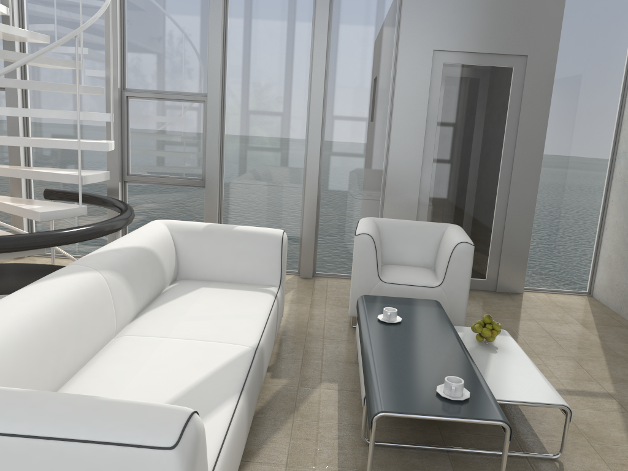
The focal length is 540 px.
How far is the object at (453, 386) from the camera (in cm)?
217.2
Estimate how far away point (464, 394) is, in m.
2.17
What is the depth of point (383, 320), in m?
2.98
